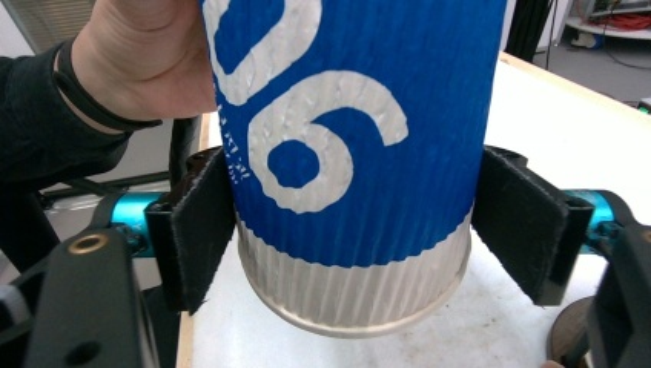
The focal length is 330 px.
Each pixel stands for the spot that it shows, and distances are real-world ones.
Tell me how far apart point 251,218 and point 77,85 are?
174 millimetres

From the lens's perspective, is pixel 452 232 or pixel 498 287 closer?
pixel 452 232

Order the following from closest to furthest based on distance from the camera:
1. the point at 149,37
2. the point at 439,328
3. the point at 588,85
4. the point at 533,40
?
the point at 149,37
the point at 439,328
the point at 533,40
the point at 588,85

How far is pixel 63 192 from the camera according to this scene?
159.0cm

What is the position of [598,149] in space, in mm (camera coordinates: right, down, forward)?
(302, -38, 366)

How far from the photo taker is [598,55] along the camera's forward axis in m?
2.301

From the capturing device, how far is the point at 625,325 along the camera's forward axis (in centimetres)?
6.4

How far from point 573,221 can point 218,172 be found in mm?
85

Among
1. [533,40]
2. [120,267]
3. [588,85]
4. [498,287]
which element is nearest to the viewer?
[120,267]

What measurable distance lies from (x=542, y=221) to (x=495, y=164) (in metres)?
0.022

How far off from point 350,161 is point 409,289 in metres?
0.039

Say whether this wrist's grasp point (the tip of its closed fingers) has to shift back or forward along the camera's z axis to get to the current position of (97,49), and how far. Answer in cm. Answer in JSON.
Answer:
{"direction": "forward", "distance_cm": 5.7}

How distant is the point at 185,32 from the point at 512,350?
0.261 meters

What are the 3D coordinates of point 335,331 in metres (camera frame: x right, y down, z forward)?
(0.003, 0.040, 0.089)

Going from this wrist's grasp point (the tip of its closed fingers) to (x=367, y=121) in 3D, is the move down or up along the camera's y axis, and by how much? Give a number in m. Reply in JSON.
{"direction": "up", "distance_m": 0.019}

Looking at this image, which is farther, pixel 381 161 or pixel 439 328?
pixel 439 328

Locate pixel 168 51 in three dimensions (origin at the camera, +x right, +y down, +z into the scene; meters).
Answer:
(-0.077, -0.065, 0.162)

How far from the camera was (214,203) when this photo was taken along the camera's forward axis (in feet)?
0.292

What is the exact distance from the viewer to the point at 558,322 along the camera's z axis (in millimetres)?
212

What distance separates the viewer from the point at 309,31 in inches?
2.40

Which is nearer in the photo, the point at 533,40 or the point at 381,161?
the point at 381,161

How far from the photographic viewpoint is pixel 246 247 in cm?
9.6

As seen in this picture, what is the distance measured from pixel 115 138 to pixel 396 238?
0.759 feet

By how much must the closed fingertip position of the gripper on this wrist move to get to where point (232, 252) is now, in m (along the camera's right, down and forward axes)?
(-0.092, 0.055, 0.186)

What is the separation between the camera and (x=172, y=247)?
0.072 m

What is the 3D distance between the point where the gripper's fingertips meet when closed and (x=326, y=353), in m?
0.152

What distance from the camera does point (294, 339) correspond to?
230mm
